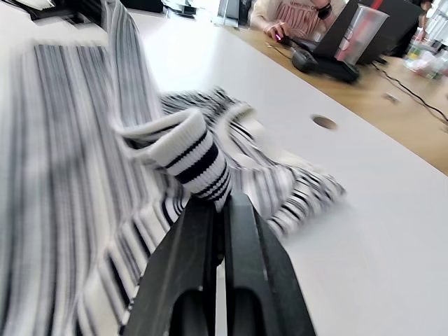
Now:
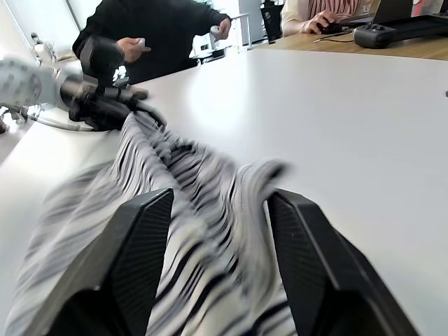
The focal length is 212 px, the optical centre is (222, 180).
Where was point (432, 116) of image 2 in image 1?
[297, 126]
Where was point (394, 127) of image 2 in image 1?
[273, 125]
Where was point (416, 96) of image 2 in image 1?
[298, 113]
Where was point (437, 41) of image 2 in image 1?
[340, 84]
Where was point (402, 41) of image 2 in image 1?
[320, 74]
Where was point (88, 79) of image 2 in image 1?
out of view
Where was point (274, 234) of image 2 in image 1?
on the gripper
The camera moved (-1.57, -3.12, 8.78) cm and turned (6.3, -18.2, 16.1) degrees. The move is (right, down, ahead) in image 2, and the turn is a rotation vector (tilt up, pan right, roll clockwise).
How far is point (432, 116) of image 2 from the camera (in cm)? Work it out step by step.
Same point in image 1: (297, 126)
Lens distortion: small
With the camera's turn undone = (297, 126) rotated by (-6.3, 18.2, -16.1) degrees = (362, 112)
Parallax in x = 362 - 432 = -70 px
Pixels from centre = 362 - 222 = 140 px
Depth = (focal length * move right - pixels from centre * move ahead) / parallax = (212 * (-1.57) - 140 * 8.78) / (-70) = (-332.84 - 1229.2) / (-70) = -1562.04 / (-70) = 22.3 cm
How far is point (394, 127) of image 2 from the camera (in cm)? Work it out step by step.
Same point in image 1: (273, 125)
Lens distortion: small
With the camera's turn undone = (273, 125) rotated by (-6.3, 18.2, -16.1) degrees = (333, 121)
Parallax in x = 333 - 394 = -61 px
Pixels from centre = 333 - 222 = 111 px
Depth = (focal length * move right - pixels from centre * move ahead) / parallax = (212 * (-1.57) - 111 * 8.78) / (-61) = (-332.84 - 974.58) / (-61) = -1307.42 / (-61) = 21.4 cm
